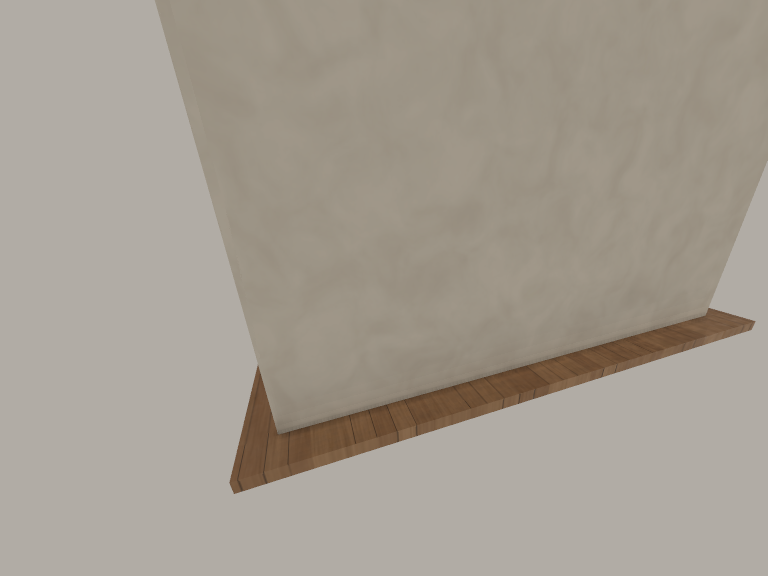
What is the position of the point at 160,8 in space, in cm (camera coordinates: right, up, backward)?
(-86.5, 108.1, -104.3)

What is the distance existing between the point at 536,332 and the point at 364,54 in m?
2.218

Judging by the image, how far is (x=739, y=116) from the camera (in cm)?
208.3

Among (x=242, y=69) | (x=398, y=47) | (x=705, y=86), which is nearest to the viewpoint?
(x=242, y=69)

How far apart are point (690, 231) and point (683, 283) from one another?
536mm

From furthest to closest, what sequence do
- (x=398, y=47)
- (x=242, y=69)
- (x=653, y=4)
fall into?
(x=653, y=4), (x=398, y=47), (x=242, y=69)

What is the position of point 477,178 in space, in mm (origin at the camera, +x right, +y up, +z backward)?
(569, 666, -1641)

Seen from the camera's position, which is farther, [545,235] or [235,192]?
[545,235]

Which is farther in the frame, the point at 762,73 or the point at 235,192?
the point at 762,73

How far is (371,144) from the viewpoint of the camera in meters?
1.412

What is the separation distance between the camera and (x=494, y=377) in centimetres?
221.9

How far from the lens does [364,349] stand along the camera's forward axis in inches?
71.39

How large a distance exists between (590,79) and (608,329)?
6.660ft

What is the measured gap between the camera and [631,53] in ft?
5.441

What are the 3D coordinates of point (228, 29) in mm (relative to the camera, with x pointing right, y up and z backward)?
(-644, 1070, -1116)

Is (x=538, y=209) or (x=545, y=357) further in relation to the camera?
(x=545, y=357)

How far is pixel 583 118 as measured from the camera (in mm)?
1711

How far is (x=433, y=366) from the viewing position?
2.036 metres

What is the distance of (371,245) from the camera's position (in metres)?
1.591

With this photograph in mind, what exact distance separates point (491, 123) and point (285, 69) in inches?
43.98

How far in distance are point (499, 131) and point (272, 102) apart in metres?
1.241

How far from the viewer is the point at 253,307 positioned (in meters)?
1.515

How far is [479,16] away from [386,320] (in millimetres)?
1706
